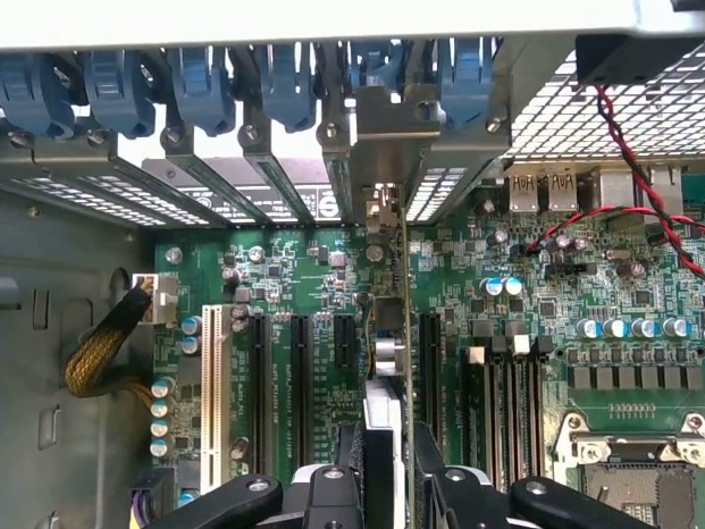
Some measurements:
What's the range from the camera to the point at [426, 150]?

Roughly 11.5 centimeters

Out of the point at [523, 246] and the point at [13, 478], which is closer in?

The point at [13, 478]

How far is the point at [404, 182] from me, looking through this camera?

Roughly 14.5 centimeters

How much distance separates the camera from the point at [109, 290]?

Roughly 19.7 centimeters

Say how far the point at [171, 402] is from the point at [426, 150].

Roughly 17.4 centimeters

